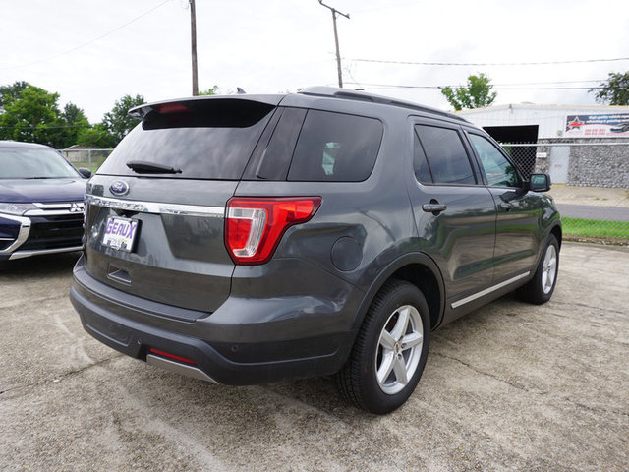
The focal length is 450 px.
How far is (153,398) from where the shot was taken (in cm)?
273

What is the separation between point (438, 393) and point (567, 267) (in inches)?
188

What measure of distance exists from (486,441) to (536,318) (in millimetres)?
2314

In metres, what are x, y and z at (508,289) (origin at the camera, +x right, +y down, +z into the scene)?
(1.69, 0.47, 3.93)

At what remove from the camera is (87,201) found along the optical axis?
2.66m

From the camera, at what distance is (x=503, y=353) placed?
3.46m

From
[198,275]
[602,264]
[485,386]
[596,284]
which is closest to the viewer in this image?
[198,275]

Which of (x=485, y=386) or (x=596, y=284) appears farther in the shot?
(x=596, y=284)

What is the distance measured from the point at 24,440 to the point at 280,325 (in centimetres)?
152

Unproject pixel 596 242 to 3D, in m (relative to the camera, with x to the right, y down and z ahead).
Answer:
(5.52, 0.13, 8.83)

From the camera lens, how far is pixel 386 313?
2393 mm

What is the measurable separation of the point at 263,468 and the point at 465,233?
1.94 m

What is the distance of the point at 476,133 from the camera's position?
367cm

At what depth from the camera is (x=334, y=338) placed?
2.15 metres

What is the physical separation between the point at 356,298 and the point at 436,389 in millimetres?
1118

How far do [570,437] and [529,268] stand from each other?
82.1 inches

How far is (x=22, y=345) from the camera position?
3439 millimetres

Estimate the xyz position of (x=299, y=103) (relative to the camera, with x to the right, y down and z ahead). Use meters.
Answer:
(-0.08, -0.65, 2.22)

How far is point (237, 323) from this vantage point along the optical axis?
191 cm

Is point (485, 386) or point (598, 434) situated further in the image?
point (485, 386)

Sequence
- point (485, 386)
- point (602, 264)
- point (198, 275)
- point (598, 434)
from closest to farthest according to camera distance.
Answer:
point (198, 275)
point (598, 434)
point (485, 386)
point (602, 264)

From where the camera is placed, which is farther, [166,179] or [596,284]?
[596,284]

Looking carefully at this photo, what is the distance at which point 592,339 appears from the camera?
374cm
